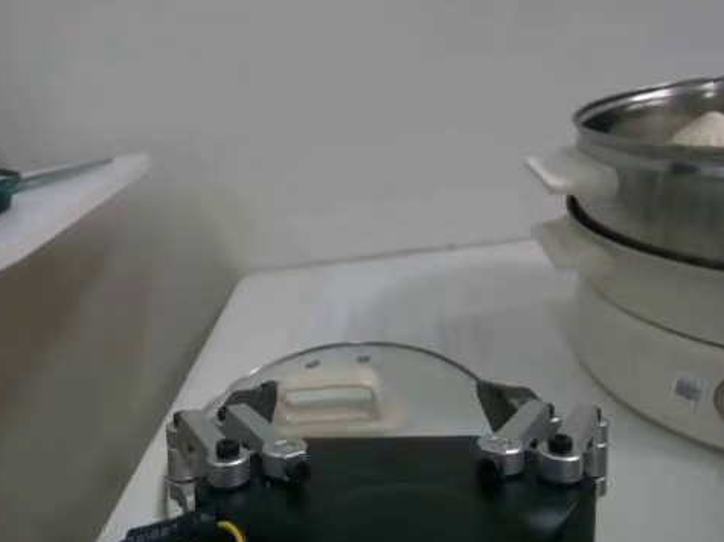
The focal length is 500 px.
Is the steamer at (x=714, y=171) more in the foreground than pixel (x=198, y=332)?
Yes

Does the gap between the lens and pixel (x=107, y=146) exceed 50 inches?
No

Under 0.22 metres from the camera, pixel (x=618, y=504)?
No

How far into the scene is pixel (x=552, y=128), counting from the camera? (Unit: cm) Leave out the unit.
67

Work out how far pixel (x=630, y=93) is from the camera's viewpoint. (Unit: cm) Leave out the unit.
47

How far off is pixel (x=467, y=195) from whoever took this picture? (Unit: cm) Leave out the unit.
71

